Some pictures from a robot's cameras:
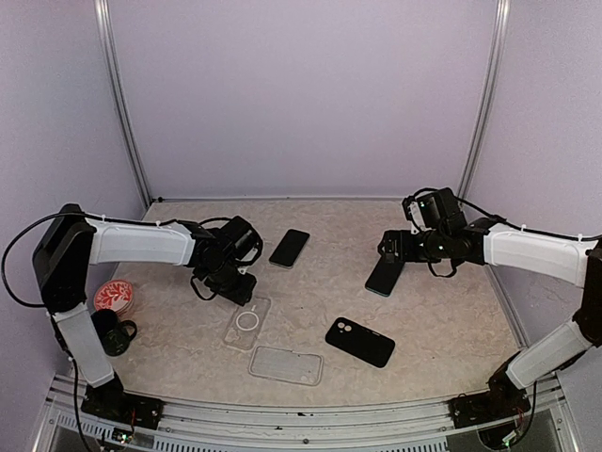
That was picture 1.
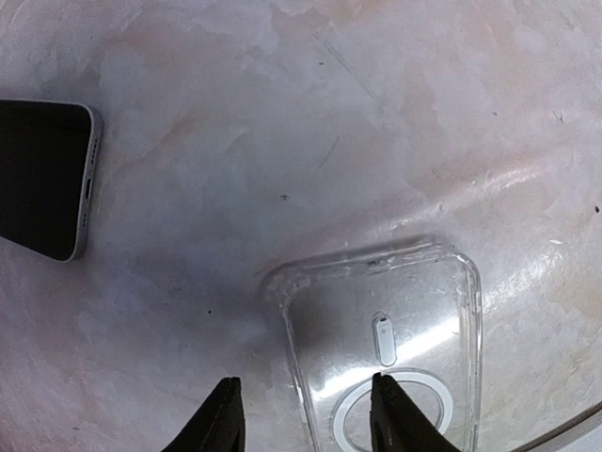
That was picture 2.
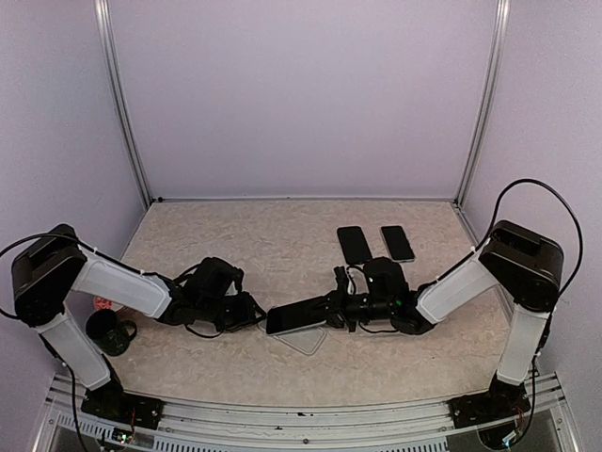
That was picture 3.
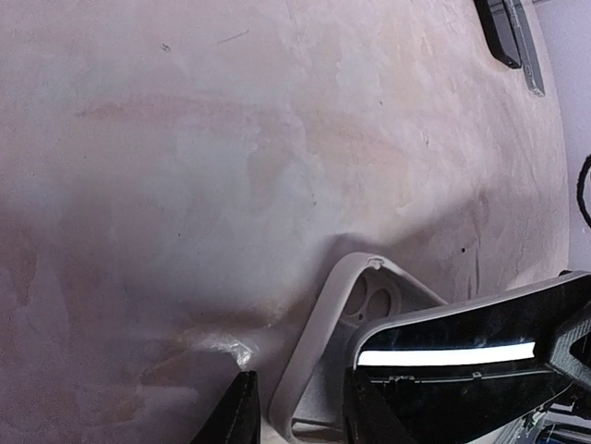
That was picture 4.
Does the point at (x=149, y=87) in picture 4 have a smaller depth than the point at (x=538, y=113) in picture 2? yes
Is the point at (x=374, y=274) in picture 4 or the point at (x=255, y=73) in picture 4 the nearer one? point at (x=255, y=73) in picture 4
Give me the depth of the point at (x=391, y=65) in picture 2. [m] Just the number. 0.113
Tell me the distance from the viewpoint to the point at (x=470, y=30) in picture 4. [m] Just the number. 0.199
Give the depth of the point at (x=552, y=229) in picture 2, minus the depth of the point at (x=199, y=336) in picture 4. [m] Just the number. 0.027
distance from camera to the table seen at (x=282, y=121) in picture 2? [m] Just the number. 0.118
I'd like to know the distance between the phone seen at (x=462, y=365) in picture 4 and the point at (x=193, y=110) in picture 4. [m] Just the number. 0.128
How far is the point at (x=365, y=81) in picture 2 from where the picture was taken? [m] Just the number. 0.114
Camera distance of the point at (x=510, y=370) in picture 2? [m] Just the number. 0.123
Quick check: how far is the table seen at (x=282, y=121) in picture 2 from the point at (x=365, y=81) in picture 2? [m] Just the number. 0.034
